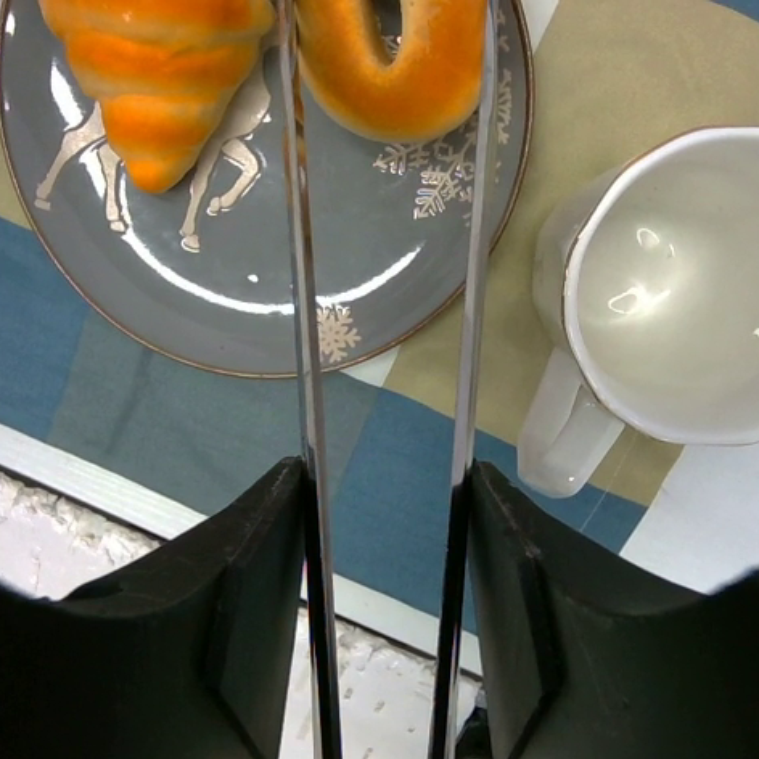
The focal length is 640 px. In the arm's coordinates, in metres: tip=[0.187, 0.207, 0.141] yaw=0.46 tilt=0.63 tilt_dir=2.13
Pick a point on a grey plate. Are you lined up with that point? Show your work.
Grey plate: at (262, 274)
Where the gripper would land, going straight down: (414, 357)
Gap right in the picture ≈ -0.066 m
Gap up in the picture ≈ 0.038 m
Picture right, in the arm's axes = (cos(yaw), sin(yaw)) = (cos(0.46), sin(0.46)) = (0.896, 0.444)
Picture up, in the arm's axes = (-sin(yaw), cos(yaw)) = (-0.444, 0.896)
Move = gap right × picture right + gap up × picture up = -0.066 × (0.896, 0.444) + 0.038 × (-0.444, 0.896) = (-0.076, 0.005) m
Target = tip + move = (0.187, 0.207) + (-0.076, 0.005) = (0.111, 0.212) m
Distance to move = √((-0.076)² + 0.005²) = 0.076 m
Lined up (within 0.02 m)? 0.076 ≥ 0.02, so no
